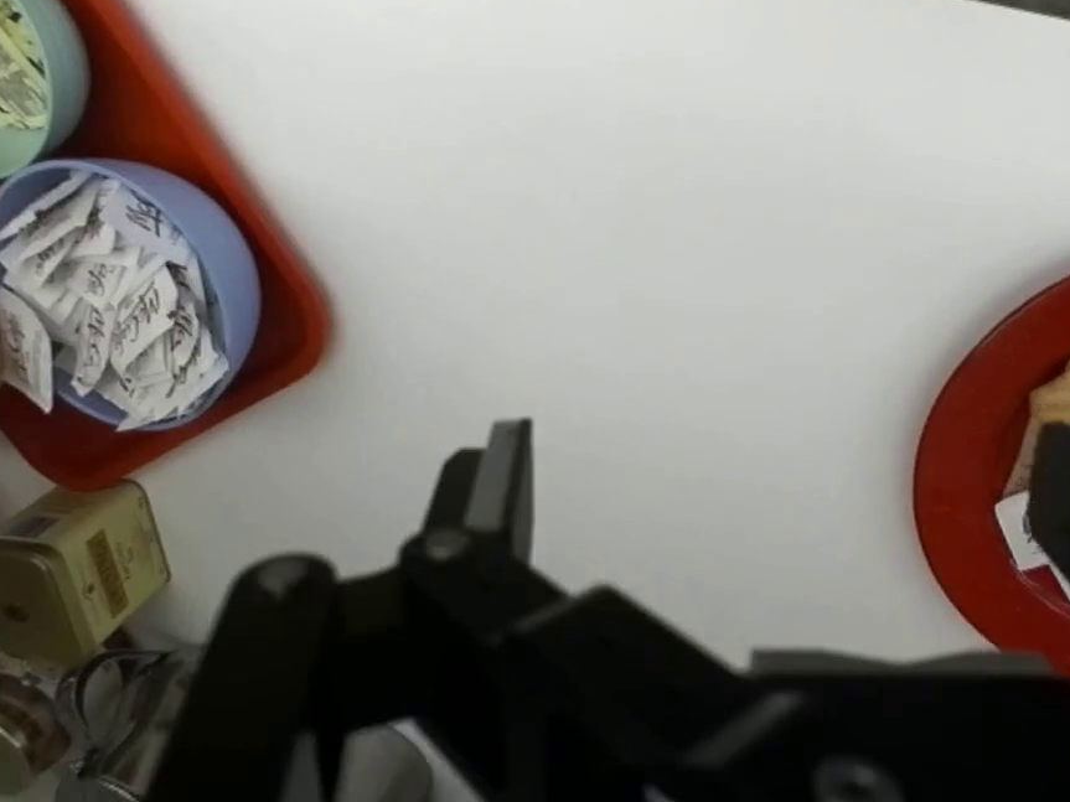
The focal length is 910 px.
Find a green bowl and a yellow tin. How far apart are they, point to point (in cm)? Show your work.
Green bowl: at (66, 58), depth ≈ 49.6 cm
Yellow tin: at (91, 573), depth ≈ 62.3 cm
Offset across the image ≈ 31.6 cm
Depth offset = 62.3 - 49.6 = 12.7 cm
Distance = sqrt(offset across the image^2 + depth offset^2) = sqrt(31.6^2 + 12.7^2) = 34.1 cm
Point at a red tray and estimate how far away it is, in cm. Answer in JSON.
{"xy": [227, 201], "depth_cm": 53.1}
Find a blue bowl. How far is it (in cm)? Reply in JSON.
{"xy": [227, 270], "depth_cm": 50.6}
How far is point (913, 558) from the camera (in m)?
0.505
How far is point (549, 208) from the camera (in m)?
0.480
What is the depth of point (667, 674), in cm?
8.8
